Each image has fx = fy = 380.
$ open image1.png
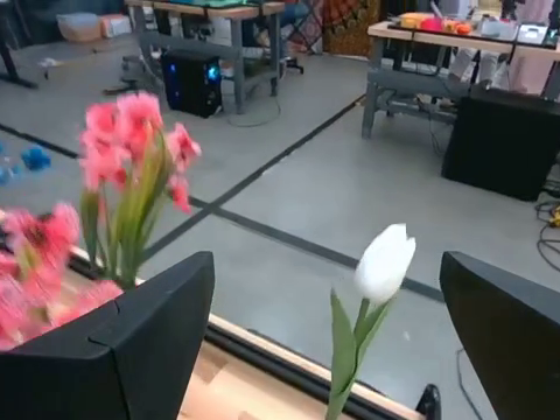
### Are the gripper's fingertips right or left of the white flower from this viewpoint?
left

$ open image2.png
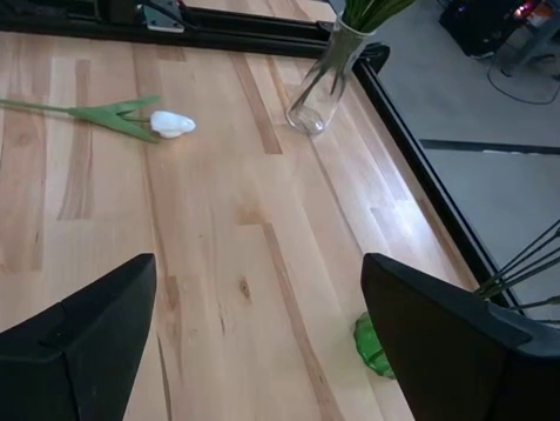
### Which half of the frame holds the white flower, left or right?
left

